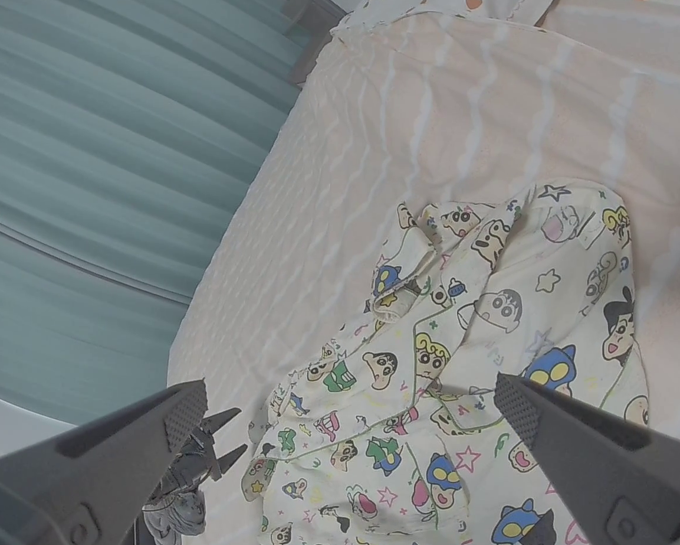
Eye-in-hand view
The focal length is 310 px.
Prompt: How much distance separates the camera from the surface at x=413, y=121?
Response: ~35.7 centimetres

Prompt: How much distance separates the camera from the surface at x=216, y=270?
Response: ~125.6 centimetres

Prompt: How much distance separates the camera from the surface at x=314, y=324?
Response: ~50.5 centimetres

